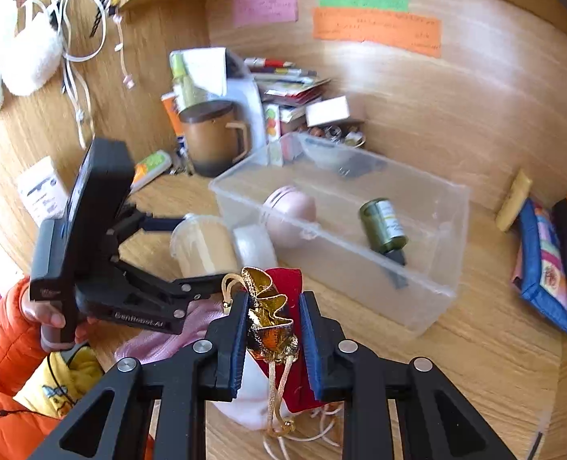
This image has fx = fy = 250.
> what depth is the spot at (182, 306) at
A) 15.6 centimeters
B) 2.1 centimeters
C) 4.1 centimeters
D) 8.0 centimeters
A
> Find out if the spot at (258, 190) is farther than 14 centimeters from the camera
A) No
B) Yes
B
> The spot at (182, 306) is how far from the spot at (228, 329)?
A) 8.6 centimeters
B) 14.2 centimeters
A
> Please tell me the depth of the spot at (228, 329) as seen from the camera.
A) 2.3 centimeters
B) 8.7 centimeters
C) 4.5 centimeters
B
